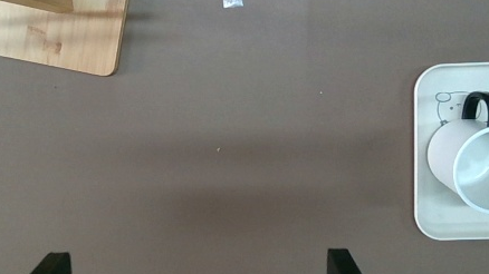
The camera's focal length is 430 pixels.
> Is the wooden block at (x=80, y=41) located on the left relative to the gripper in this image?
Yes
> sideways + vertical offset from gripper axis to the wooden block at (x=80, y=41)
Move the gripper 174 millimetres to the left and 98 millimetres up.
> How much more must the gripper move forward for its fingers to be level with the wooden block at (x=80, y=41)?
Roughly 381 millimetres ahead of the tips.
